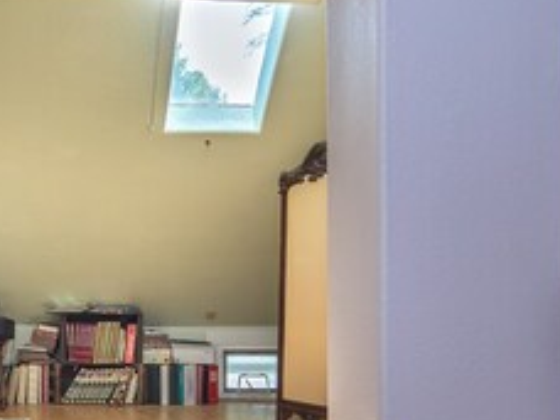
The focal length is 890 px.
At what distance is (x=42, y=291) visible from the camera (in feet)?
22.8

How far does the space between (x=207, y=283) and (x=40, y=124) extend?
2053 mm

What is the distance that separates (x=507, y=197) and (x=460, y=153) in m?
0.16

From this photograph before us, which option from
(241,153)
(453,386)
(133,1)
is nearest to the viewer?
(453,386)

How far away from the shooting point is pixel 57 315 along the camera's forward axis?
22.9ft

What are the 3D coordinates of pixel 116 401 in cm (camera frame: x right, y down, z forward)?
(-127, 150, 681)

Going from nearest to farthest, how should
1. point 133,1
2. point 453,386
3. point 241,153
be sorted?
point 453,386
point 133,1
point 241,153

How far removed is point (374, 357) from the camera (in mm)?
2349

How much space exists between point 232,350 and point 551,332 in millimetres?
5232

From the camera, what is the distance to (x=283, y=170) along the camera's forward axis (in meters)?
6.40

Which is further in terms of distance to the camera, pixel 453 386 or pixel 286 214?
pixel 286 214

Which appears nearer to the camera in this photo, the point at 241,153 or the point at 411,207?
the point at 411,207

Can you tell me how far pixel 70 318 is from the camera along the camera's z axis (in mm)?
6878

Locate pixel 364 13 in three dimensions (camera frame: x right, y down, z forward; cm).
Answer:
(21, -51, 252)

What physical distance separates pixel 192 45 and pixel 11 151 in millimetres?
1380

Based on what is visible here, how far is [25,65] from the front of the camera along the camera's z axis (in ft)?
17.5

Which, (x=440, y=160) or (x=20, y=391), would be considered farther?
(x=20, y=391)

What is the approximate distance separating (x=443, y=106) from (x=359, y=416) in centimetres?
83

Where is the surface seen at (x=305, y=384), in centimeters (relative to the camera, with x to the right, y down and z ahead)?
(15, 109, 563)

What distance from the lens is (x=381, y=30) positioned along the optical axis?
240cm

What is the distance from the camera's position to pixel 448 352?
234 centimetres

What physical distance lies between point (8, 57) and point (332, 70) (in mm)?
3076

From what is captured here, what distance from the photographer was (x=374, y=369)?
7.68 feet
